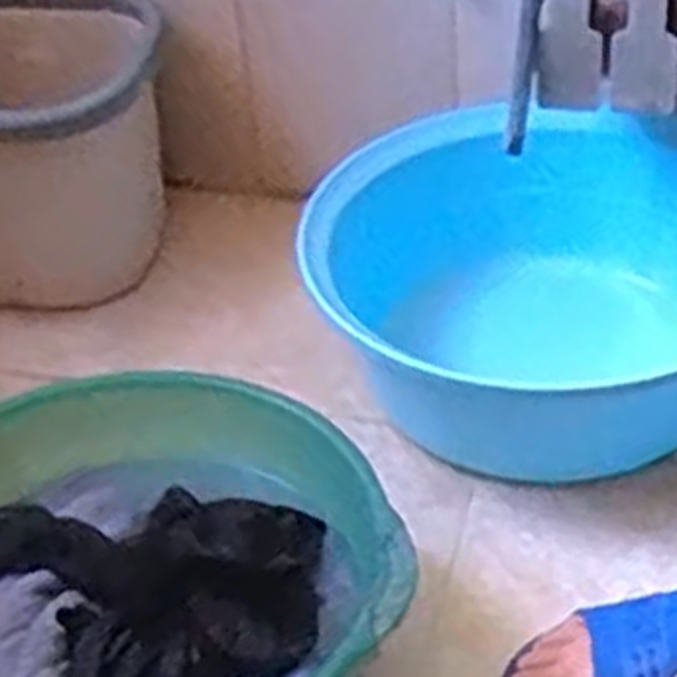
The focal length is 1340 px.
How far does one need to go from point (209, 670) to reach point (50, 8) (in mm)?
723

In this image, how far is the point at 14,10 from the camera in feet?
4.107

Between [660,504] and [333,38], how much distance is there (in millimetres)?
551

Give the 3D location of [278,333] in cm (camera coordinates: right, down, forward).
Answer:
(-5.3, -0.4, 118.8)

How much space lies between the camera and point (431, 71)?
4.169 feet

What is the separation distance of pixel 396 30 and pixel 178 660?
0.690 metres

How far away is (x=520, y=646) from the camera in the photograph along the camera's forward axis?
880 millimetres

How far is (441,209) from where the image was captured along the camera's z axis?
3.784 feet

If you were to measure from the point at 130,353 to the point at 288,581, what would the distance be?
444 millimetres

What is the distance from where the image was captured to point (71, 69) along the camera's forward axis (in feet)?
4.231

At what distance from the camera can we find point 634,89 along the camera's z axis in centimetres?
102.7

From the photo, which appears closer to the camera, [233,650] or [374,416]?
[233,650]

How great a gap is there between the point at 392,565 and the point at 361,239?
415mm

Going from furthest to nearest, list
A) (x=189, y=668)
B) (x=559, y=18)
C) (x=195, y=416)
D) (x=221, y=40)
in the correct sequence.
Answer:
1. (x=221, y=40)
2. (x=559, y=18)
3. (x=195, y=416)
4. (x=189, y=668)

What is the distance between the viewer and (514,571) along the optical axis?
940 millimetres

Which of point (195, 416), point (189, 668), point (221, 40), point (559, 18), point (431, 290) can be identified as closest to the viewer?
point (189, 668)

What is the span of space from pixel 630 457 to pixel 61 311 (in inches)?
20.90

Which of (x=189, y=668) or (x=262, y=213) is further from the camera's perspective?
(x=262, y=213)

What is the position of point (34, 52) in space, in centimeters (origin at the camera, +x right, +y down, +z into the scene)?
(-27.7, -26.0, 126.9)

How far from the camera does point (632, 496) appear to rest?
0.983 metres

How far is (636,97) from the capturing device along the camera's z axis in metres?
1.031

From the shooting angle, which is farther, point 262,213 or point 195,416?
point 262,213

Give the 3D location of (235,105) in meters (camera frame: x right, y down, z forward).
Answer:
(-0.096, -0.218, 1.292)
